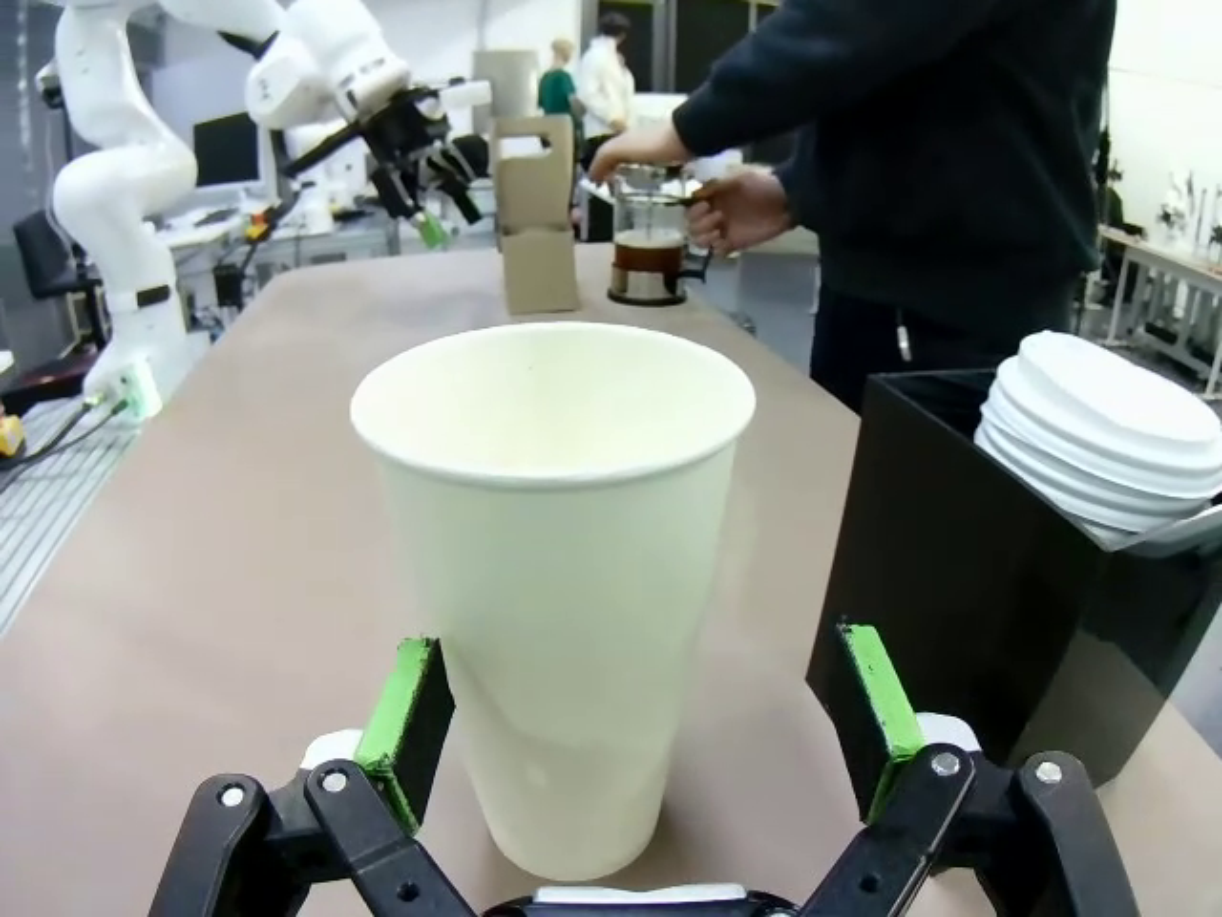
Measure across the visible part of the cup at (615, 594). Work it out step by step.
Actual span: about 12.7 cm
Opposite edges: (525, 324), (669, 755)
Span in the image = sqrt((669 - 525)^2 + (755 - 324)^2) = 454 px
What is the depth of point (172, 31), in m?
4.42
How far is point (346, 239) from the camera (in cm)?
225.1
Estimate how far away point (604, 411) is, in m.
0.20
